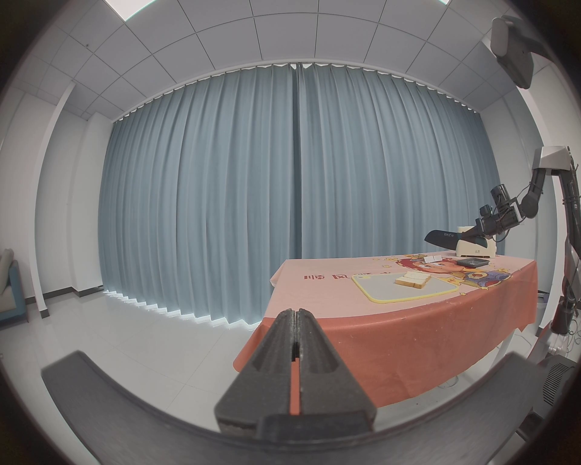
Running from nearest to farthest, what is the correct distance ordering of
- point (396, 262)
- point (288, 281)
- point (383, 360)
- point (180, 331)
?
1. point (383, 360)
2. point (288, 281)
3. point (396, 262)
4. point (180, 331)

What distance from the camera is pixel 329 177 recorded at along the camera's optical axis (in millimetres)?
1280

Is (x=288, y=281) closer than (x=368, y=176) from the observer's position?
Yes

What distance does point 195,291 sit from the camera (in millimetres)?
1368

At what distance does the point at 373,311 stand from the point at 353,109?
178.5cm

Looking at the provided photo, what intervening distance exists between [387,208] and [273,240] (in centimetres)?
105.2

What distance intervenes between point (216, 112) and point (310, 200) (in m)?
1.352

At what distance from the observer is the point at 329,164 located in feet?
4.197

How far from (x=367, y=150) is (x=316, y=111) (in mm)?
615

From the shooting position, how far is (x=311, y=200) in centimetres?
129.6

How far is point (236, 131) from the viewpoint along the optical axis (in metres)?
1.316

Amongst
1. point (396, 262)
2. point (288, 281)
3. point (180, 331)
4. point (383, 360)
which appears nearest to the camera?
point (383, 360)

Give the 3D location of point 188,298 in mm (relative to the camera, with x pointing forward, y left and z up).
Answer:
(1376, 1051, -695)

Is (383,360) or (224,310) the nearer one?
(383,360)

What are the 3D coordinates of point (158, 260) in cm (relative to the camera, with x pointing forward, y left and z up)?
(134.8, 138.5, -31.0)

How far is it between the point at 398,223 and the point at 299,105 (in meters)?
1.462

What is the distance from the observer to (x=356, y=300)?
0.304 m

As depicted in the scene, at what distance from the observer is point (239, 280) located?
4.494ft

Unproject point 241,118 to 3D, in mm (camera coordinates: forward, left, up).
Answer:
(1311, 479, 1116)

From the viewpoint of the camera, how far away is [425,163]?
121.6 centimetres

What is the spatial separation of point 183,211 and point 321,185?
1312 mm

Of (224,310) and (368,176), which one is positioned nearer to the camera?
(368,176)

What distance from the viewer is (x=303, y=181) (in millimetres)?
1260
